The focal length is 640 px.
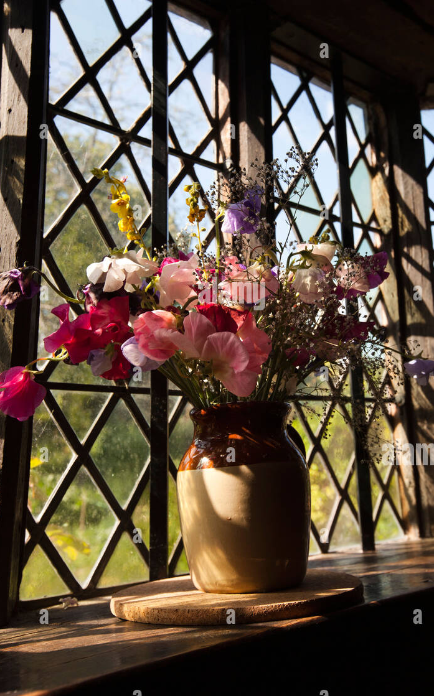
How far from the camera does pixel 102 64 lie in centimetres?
153

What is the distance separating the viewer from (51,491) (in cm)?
134

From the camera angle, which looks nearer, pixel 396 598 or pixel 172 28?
pixel 396 598

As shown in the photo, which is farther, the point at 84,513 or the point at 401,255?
the point at 401,255

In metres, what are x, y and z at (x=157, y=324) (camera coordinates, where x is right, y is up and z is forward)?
(-0.08, 0.03, 0.89)

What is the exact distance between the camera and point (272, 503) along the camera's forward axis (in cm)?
95

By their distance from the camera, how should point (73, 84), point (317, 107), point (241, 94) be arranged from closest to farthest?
point (73, 84), point (241, 94), point (317, 107)

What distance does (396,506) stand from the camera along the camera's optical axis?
6.76 ft

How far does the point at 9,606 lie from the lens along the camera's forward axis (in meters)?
1.12

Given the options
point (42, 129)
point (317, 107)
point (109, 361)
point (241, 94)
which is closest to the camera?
point (109, 361)

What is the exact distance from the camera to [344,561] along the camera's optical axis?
163cm

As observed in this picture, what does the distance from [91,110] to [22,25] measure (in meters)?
0.28

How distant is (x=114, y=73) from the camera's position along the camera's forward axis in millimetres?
1565

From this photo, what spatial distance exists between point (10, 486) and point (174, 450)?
0.53 m

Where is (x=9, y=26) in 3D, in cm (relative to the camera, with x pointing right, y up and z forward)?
(-41, 64, 126)

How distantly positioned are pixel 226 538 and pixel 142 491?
1.95 feet

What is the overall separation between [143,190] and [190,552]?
93cm

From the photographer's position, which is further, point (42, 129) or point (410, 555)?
point (410, 555)

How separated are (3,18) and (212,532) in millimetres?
1077

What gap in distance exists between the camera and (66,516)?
4.49 ft

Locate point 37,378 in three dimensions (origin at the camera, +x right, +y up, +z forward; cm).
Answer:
(-36, -6, 131)

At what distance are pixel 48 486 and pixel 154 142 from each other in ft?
2.68

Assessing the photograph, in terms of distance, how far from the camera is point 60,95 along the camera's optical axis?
145 centimetres
